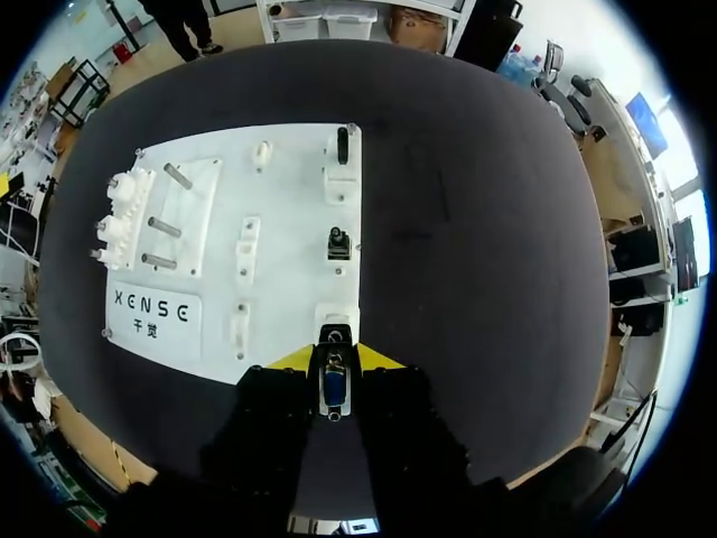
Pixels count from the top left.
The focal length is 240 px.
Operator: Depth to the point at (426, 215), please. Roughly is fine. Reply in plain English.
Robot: It's roughly 21 cm from the lens.
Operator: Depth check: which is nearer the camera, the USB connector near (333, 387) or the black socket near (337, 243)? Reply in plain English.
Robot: The USB connector sits closer.
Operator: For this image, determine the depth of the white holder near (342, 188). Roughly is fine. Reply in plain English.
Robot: Depth: 19 cm.
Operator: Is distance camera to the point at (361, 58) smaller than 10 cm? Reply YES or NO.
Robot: NO
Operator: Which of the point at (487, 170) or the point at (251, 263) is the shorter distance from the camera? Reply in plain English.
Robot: The closer one is the point at (251, 263).
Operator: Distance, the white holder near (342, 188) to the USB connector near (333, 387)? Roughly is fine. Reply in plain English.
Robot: The distance is about 15 cm.
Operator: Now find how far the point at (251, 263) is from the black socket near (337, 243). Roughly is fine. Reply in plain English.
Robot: Roughly 7 cm in a straight line.
